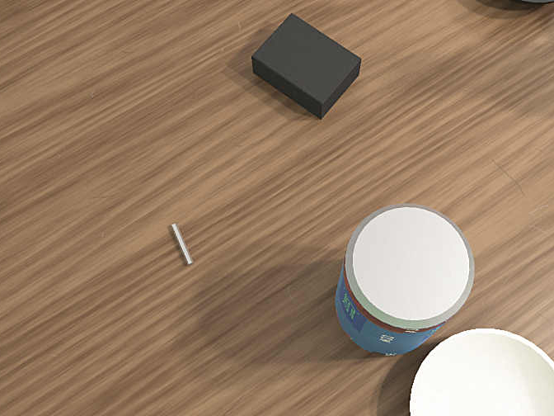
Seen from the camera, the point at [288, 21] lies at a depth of 54.0 cm.
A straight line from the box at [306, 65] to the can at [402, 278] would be 21.3 cm long.
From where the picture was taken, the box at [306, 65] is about 52.6 cm away.
